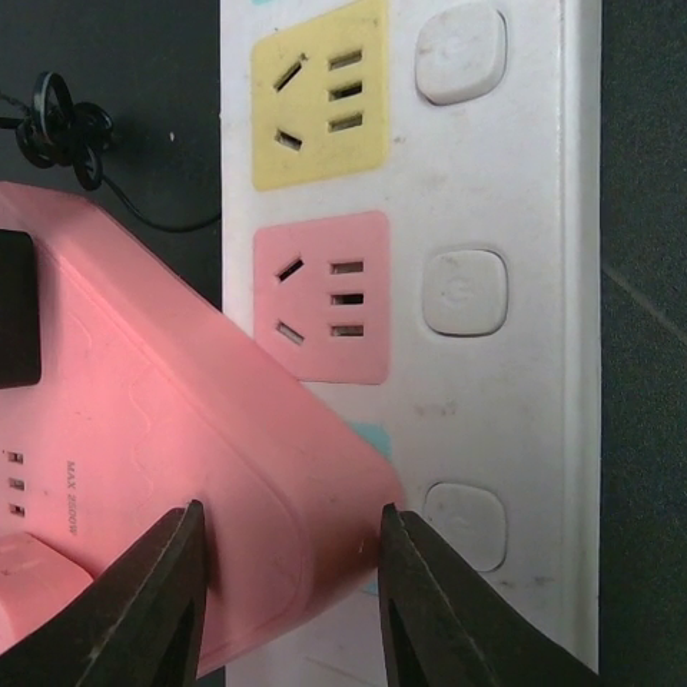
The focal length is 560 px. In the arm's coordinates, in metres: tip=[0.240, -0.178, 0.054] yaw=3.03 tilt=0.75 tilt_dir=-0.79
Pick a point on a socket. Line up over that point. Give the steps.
Socket: pixel (319, 72)
Where the gripper would land: (294, 541)
Error right in the image ≈ -0.008 m (as if seen from straight overhead; perspective puts the point's pixel right of the landing spot)
Error up in the image ≈ 0.089 m
Image right, in the arm's axes = (cos(yaw), sin(yaw)) = (cos(3.03), sin(3.03)) = (-0.994, 0.111)
Image up, in the arm's axes = (-sin(yaw), cos(yaw)) = (-0.111, -0.994)
Move = error right × image right + error up × image up = -0.008 × (-0.994, 0.111) + 0.089 × (-0.111, -0.994) = (-0.002, -0.089) m
Goal = tip + move = (0.240, -0.178) + (-0.002, -0.089) = (0.238, -0.267) m
Length of the move = √((-0.002)² + (-0.089)²) = 0.089 m
Lined up to begin with (within 0.02 m)? 0.089 ≥ 0.02, so no
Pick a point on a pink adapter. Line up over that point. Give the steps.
Pink adapter: pixel (156, 408)
Where the gripper would land: (294, 541)
Error right in the image ≈ -0.023 m
Error up in the image ≈ 0.022 m
Image right, in the arm's axes = (cos(yaw), sin(yaw)) = (cos(3.03), sin(3.03)) = (-0.994, 0.111)
Image up, in the arm's axes = (-sin(yaw), cos(yaw)) = (-0.111, -0.994)
Move = error right × image right + error up × image up = -0.023 × (-0.994, 0.111) + 0.022 × (-0.111, -0.994) = (0.020, -0.024) m
Goal = tip + move = (0.240, -0.178) + (0.020, -0.024) = (0.260, -0.202) m
Length of the move = √(0.020² + (-0.024)²) = 0.031 m
Lined up to begin with (within 0.02 m)? 0.031 ≥ 0.02, so no
